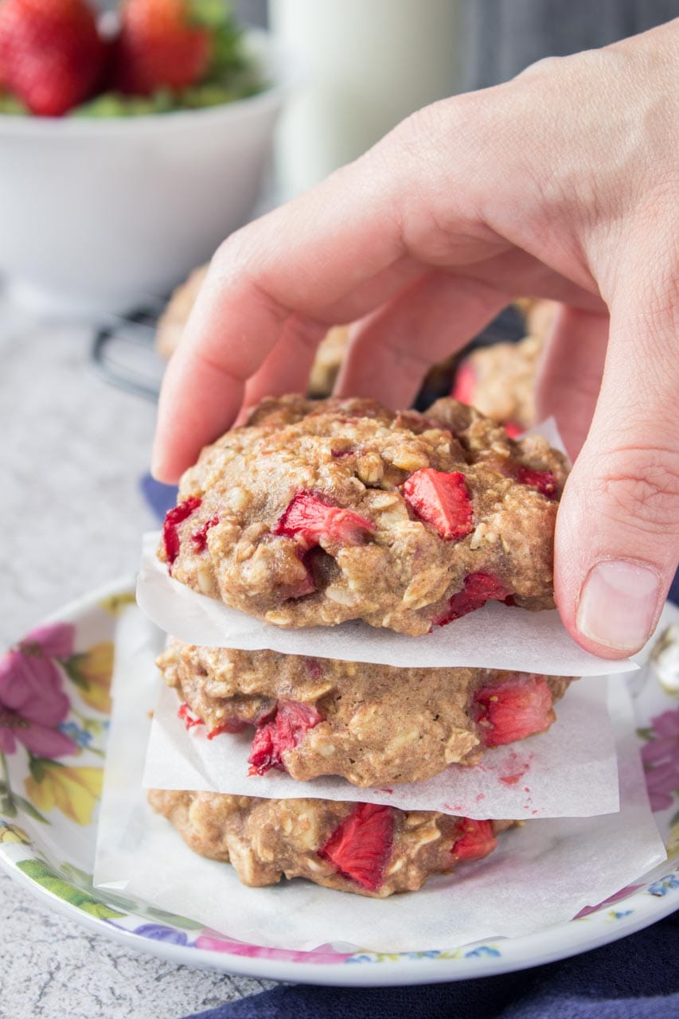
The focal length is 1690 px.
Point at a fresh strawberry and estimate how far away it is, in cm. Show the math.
Location: (320, 522)
Endpoints: (280, 516), (373, 530)
Span in the image = sqrt((373 - 280)**2 + (530 - 516)**2) = 94 px
Physical span ~ 1.7 cm
Distance from the camera = focal length * physical span / span in the image = 1690 * 1.7 / 94 = 30.6 cm
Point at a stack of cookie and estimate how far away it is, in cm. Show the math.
Location: (378, 568)
Endpoints: (313, 879), (395, 414)
Span in the image = sqrt((395 - 313)**2 + (879 - 414)**2) = 472 px
Physical span ~ 8.8 cm
Distance from the camera = focal length * physical span / span in the image = 1690 * 8.8 / 472 = 31.5 cm
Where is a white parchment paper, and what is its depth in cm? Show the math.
Location: (323, 915)
Endpoints: (99, 829), (657, 862)
Span in the image = sqrt((657 - 99)**2 + (862 - 829)**2) = 559 px
Physical span ~ 10.6 cm
Distance from the camera = focal length * physical span / span in the image = 1690 * 10.6 / 559 = 32.0 cm
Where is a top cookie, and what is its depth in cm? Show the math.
Location: (366, 516)
Endpoints: (167, 519), (556, 513)
Span in the image = sqrt((556 - 167)**2 + (519 - 513)**2) = 389 px
Physical span ~ 7.1 cm
Distance from the camera = focal length * physical span / span in the image = 1690 * 7.1 / 389 = 30.8 cm
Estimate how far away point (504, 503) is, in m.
0.315
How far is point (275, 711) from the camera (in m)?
0.323
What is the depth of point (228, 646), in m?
0.313
